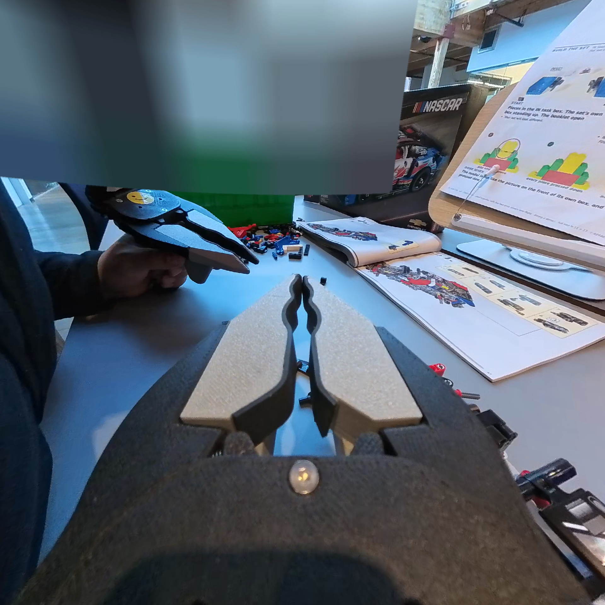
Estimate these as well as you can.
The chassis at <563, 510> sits 94 mm from the camera.
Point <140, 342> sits 268 mm from the camera.
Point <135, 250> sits 295 mm from the camera.
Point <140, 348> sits 259 mm from the camera.
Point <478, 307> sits 326 mm from the camera.
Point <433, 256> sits 457 mm from the camera.
